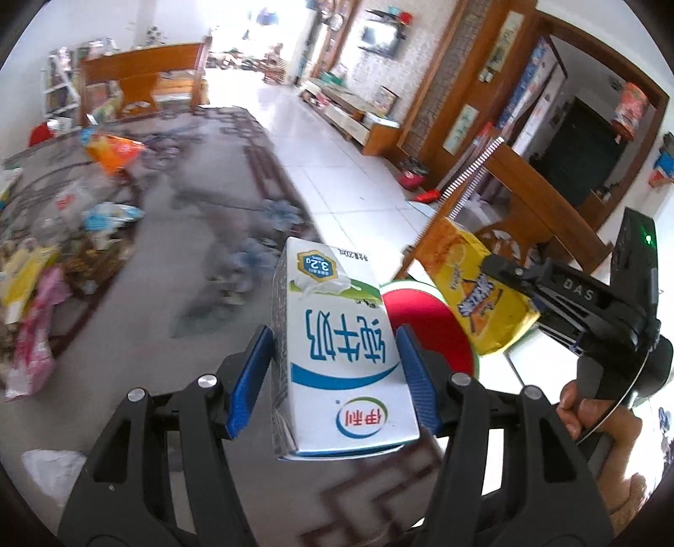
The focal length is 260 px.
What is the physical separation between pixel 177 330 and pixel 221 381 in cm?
16.7

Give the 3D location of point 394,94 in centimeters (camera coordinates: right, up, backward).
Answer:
(65.1, 188.5, -237.1)

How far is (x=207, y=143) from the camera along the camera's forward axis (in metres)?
0.424

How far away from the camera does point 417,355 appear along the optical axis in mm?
93

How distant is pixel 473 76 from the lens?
154.4 cm

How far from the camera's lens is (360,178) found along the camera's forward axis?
210.4cm

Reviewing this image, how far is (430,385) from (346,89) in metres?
3.832

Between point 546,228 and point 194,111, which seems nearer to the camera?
point 546,228

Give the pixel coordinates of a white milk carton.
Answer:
[337,358]

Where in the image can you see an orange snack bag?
(113, 152)

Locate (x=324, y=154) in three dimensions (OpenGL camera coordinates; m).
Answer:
(-0.096, 1.002, -2.224)

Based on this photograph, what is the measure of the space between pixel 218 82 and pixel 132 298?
454.4 centimetres

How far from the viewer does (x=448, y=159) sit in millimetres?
2036

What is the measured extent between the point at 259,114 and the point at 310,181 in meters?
1.484

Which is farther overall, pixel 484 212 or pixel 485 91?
pixel 484 212

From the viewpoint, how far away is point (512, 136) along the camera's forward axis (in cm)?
202.8

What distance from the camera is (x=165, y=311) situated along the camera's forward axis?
208 mm

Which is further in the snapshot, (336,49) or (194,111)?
(336,49)

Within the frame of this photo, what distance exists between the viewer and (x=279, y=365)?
0.325 feet

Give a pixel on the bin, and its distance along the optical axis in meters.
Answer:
(425, 319), 0.470 meters
